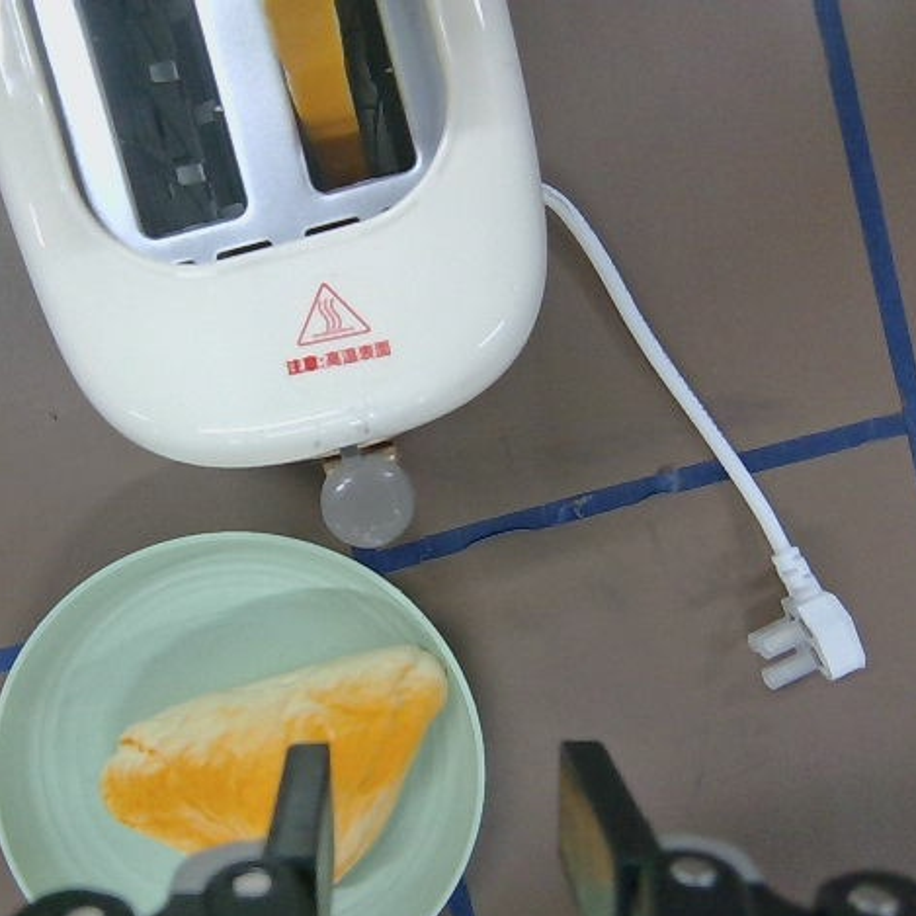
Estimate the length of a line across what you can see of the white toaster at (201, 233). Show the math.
True size ≈ 12.7 cm
Opposite edges: (16, 233), (543, 233)
Apparent size = 543 - 16 = 527 px
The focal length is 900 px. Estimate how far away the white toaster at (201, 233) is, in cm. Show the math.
Depth = focal length × true size / apparent size = 900 × 12.7 / 527 = 21.7 cm
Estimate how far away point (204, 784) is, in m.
0.343
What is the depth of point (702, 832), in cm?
39.0
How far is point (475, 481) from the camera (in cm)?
37.7
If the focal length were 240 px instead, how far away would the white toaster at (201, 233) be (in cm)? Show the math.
Depth = focal length × true size / apparent size = 240 × 12.7 / 527 = 5.8 cm
